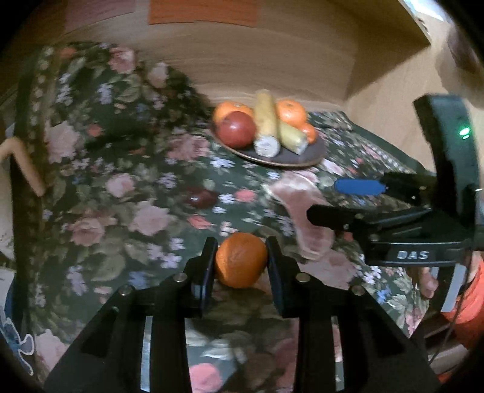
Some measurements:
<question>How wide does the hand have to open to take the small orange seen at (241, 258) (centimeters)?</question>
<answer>approx. 2.8 centimeters</answer>
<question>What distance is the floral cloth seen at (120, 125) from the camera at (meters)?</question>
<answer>approx. 0.203 meters</answer>
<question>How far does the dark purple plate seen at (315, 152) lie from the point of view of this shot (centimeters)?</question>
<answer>approx. 27.1 centimeters</answer>
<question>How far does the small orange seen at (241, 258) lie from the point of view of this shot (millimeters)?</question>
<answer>approx. 95 millimeters</answer>
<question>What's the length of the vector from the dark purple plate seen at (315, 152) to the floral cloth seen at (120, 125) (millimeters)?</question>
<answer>approx. 292 millimeters</answer>
